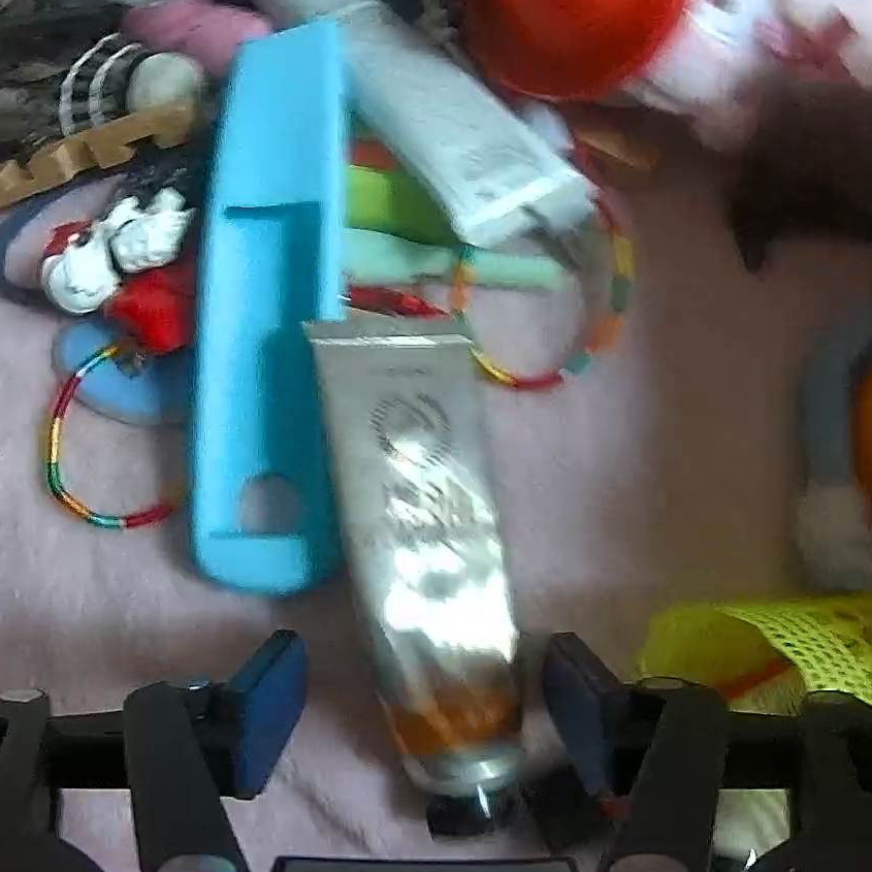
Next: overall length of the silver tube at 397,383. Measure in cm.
11.2 centimeters
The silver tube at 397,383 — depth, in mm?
164 millimeters
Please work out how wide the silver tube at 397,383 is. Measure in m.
0.030 meters
